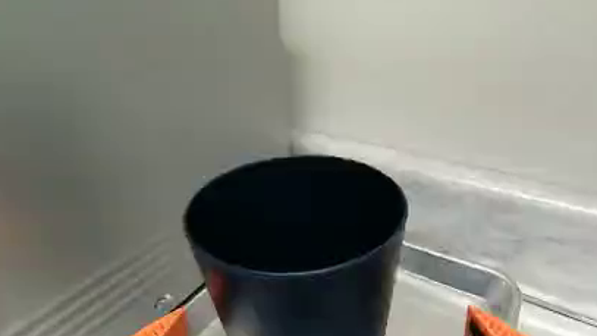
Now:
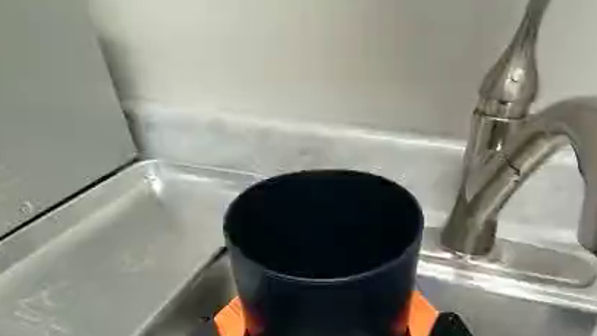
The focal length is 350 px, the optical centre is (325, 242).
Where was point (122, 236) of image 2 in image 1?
out of view
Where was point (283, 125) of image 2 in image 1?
[548, 198]
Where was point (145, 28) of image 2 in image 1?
[342, 33]
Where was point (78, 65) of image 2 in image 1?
[255, 86]
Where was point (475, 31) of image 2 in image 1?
out of view
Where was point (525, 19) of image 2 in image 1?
out of view
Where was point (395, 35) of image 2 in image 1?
out of view
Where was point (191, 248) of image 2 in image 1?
out of view
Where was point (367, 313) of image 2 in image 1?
moved
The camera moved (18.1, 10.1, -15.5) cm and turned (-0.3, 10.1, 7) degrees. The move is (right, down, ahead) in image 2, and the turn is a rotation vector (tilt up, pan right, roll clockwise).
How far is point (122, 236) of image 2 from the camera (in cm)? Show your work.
Same point in image 1: out of view, so can't triangulate
Estimated depth ≈ 41.7 cm
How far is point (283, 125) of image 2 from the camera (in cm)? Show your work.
Same point in image 1: (548, 198)
Lens distortion: small
Corrected for the turn = (548, 198) rotated by (0.3, -10.1, -7) degrees = (463, 179)
Disparity in x = 463 − 283 = 180 px
Pixels from centre = 463 − 325 = 138 px
Depth = (focal length × move right − pixels from centre × move ahead) / disparity = (350 × 18.1 − 138 × (-15.5)) / 180 = (6335 − (-2139)) / 180 = 8474 / 180 = 47.1 cm
